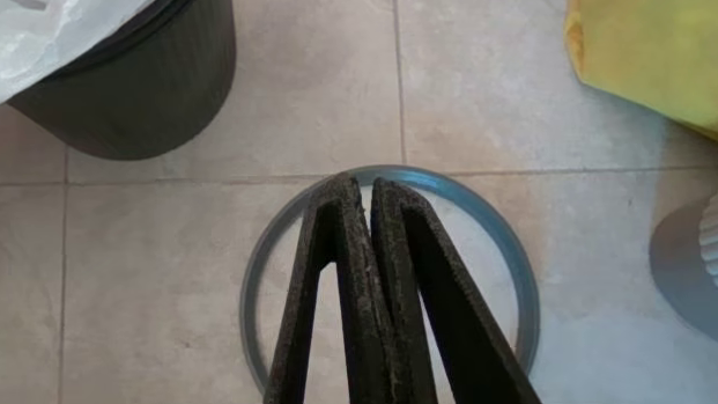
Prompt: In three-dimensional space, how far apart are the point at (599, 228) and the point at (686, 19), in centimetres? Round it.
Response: I'd say 19 centimetres.

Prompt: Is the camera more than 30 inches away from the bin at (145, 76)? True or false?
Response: false

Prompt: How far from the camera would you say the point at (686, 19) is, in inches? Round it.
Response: Its depth is about 22 inches.

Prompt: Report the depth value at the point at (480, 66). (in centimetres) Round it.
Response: Estimated at 68 centimetres.

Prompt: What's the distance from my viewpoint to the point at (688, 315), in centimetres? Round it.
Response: 64 centimetres, roughly.

